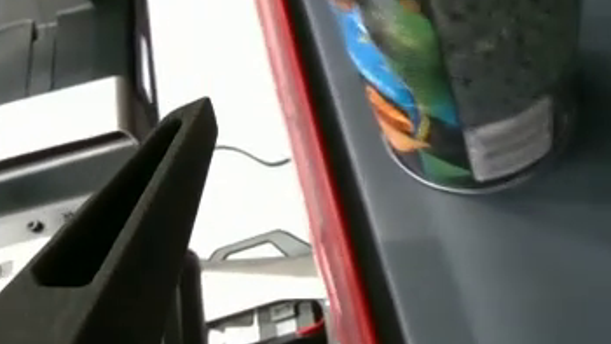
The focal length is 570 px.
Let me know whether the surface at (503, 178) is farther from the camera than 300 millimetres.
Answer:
nope
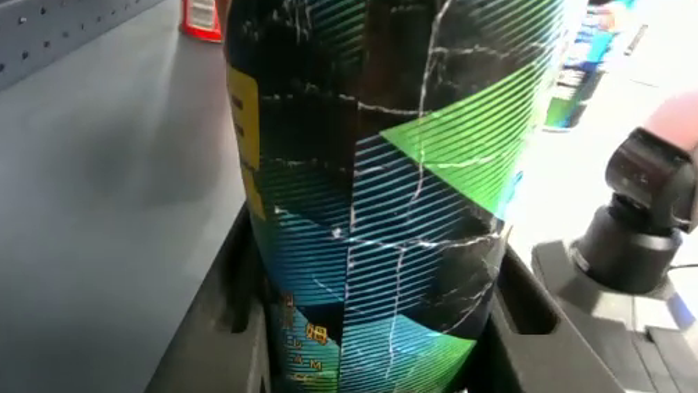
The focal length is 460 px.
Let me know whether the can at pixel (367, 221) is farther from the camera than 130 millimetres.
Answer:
nope
